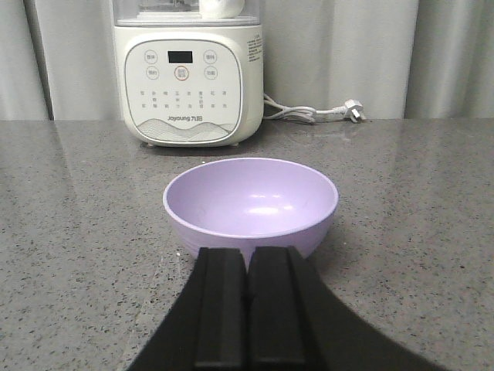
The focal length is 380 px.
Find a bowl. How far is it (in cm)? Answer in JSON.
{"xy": [244, 204], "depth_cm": 34.7}
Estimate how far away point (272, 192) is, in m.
0.349
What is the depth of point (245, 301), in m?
0.085
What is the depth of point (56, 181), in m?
0.461
